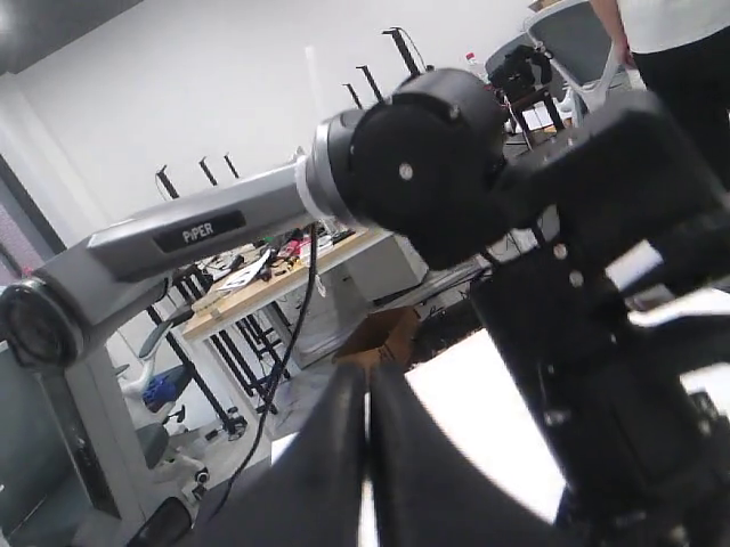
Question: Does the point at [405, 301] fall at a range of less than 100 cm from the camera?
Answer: No.

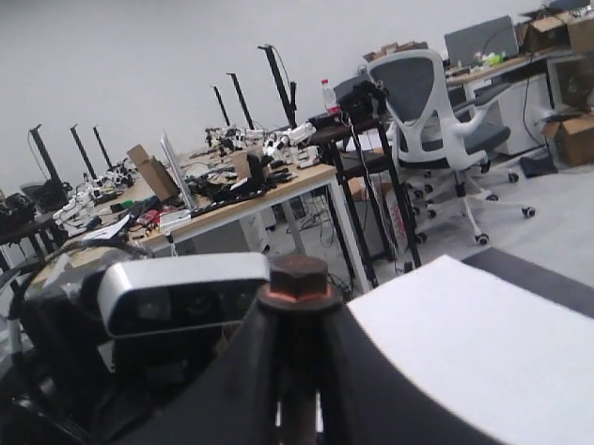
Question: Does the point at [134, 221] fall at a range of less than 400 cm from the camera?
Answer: Yes.

